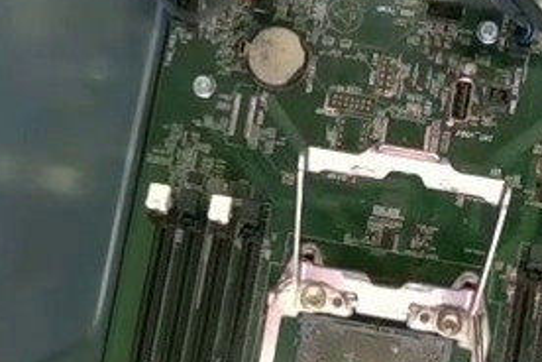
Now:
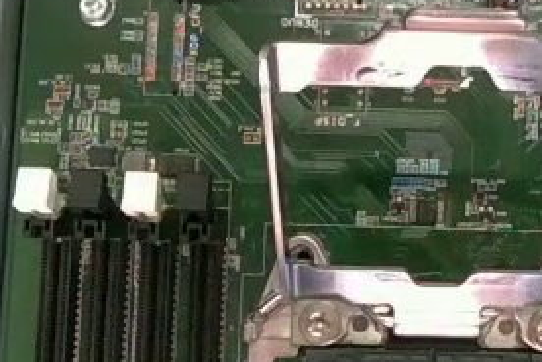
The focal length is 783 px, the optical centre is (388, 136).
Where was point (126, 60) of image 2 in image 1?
[217, 120]
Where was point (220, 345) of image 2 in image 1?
[251, 303]
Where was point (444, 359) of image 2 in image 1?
[384, 330]
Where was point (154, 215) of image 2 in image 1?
[224, 221]
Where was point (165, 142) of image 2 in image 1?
[235, 174]
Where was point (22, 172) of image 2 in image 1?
[153, 185]
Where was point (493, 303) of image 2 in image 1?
[417, 302]
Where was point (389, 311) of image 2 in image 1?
[355, 298]
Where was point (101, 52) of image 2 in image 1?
[203, 113]
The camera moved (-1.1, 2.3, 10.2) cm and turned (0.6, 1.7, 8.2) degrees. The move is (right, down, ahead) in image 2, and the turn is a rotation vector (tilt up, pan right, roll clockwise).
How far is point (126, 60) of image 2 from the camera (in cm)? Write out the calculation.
Match in image 1: (217, 120)
Lens distortion: small
Corrected for the turn = (217, 120) rotated by (-0.6, -1.7, -8.2) degrees = (193, 154)
Disparity in y = 154 - 60 = 94 px
Pixels from centre = 154 - 136 = 18 px
Depth = (focal length · move down - pixels from centre · move ahead) / disparity = (783 · 2.3 - 18 · 10.2) / 94 = (1800.9 - 183.6) / 94 = 1617.3 / 94 = 17.2 cm
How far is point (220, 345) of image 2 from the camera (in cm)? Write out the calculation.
Match in image 1: (251, 303)
Lens distortion: small
Corrected for the turn = (251, 303) rotated by (-0.6, -1.7, -8.2) degrees = (253, 332)
Disparity in x = 253 - 220 = 33 px
Pixels from centre = 253 - 388 = -135 px
Depth = (focal length · move right - pixels from centre · move ahead) / disparity = (783 · (-1.1) - (-135) · 10.2) / 33 = (-861.3 - (-1377)) / 33 = 515.7 / 33 = 15.6 cm
